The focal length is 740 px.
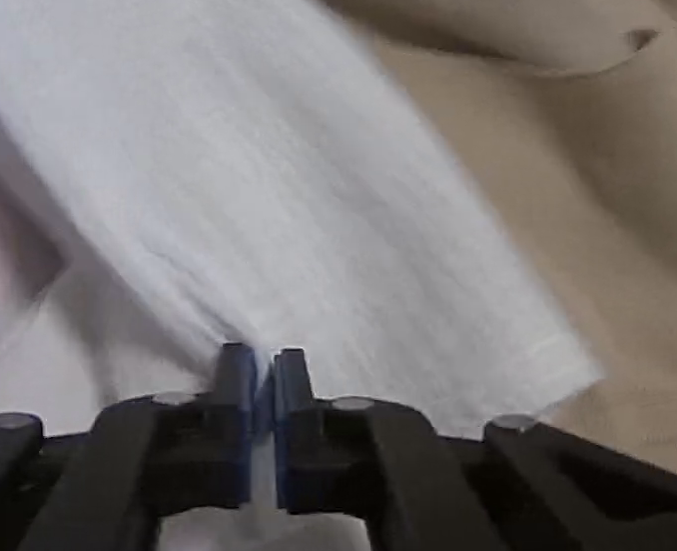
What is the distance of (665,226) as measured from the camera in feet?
0.702

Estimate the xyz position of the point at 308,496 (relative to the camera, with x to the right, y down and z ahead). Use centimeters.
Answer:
(-0.4, 2.9, 9.6)

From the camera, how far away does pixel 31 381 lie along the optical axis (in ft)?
0.751

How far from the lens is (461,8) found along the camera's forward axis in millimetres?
220

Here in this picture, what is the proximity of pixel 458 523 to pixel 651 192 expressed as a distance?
17.1cm

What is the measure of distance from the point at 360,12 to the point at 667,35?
0.328ft

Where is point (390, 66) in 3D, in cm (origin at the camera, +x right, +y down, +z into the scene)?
(1.6, -6.2, 21.6)

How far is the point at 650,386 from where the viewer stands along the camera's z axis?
21.2 cm

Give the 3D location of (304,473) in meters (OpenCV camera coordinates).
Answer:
(-0.004, 0.026, 0.095)

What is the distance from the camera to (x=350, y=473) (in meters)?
0.095

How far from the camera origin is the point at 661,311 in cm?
21.5

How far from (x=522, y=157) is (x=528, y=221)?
0.74 inches

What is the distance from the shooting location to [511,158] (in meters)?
0.213

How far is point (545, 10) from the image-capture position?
214 millimetres

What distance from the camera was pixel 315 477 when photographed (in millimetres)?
95
